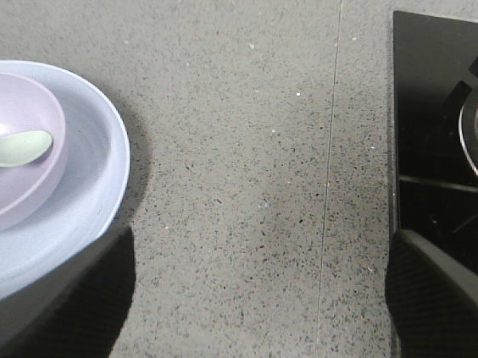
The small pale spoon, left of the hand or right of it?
Left
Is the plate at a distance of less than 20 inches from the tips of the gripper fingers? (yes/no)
Yes
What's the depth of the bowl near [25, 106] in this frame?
13.7 inches
